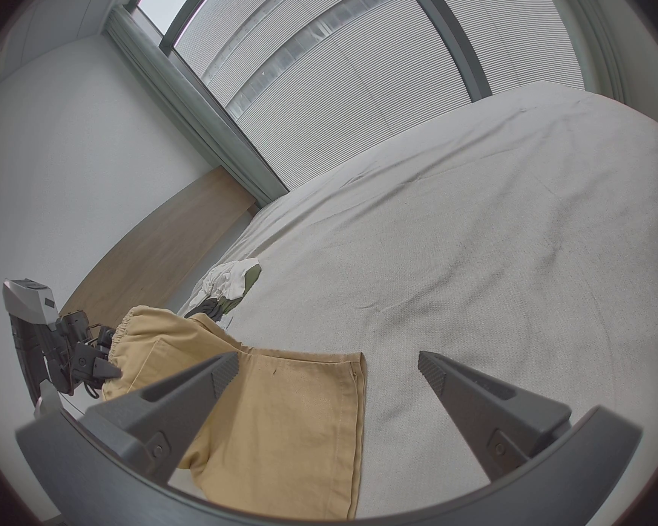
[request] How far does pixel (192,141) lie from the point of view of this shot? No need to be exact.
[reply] Approx. 110 centimetres
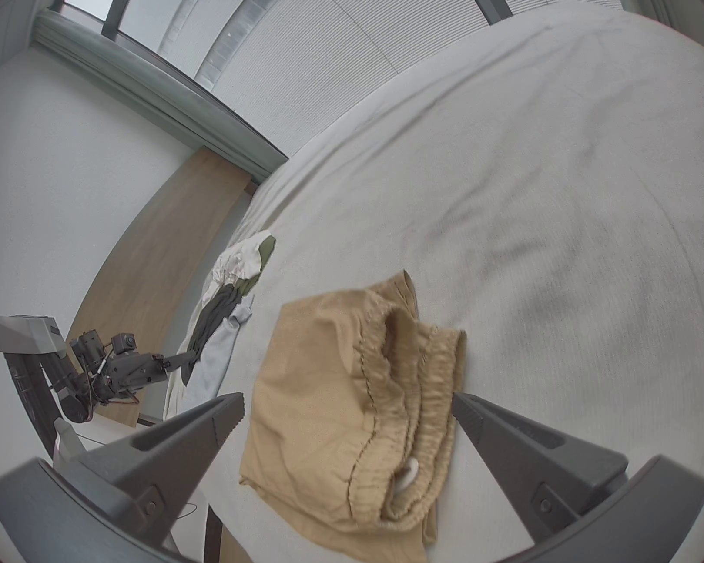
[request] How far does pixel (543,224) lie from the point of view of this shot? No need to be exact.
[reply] Approx. 15 centimetres
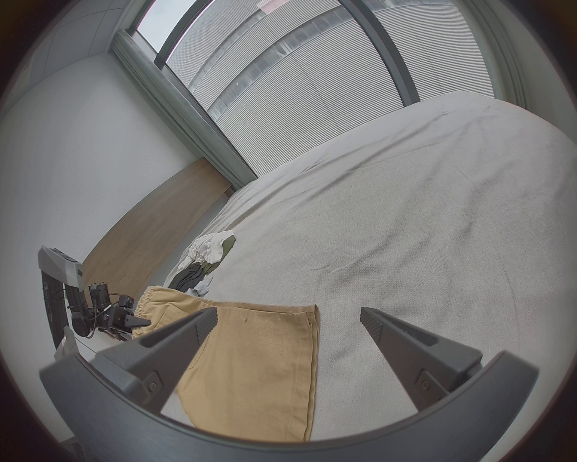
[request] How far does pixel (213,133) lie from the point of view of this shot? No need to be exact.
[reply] Approx. 109 centimetres
